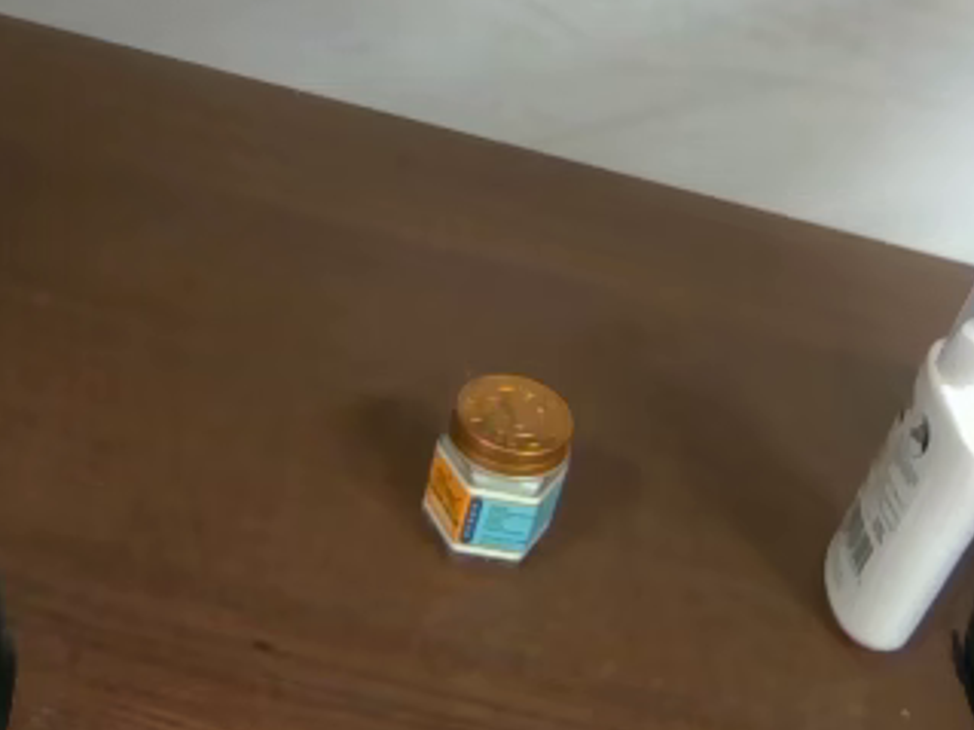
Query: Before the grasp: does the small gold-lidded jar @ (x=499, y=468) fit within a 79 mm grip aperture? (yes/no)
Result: yes
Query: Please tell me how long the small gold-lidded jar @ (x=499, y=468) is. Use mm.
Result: 57 mm
